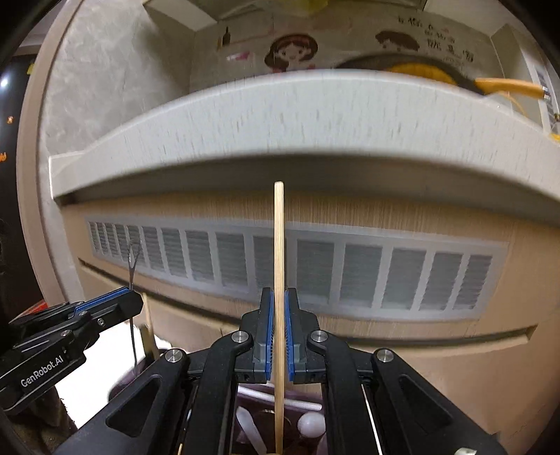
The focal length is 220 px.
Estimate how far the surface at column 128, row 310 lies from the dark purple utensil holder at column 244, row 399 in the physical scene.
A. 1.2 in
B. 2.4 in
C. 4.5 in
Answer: C
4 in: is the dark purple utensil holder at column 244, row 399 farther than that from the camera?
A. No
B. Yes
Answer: B
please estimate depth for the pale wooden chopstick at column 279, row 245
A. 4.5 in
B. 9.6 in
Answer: A
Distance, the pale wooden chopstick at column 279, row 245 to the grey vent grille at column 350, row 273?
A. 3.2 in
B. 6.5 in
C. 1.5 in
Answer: A
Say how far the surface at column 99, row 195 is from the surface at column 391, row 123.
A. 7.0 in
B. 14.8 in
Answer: B
